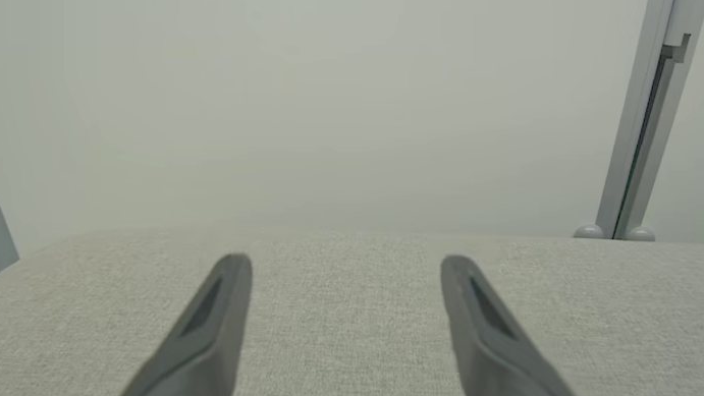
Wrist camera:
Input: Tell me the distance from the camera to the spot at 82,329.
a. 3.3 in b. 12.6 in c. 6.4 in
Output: b
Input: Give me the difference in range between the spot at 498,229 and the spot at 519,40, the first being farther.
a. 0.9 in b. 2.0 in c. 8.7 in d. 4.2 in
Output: d
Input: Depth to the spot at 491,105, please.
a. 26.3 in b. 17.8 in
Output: a
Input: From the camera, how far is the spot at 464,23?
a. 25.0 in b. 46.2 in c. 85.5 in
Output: a
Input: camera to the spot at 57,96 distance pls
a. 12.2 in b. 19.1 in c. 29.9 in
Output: c
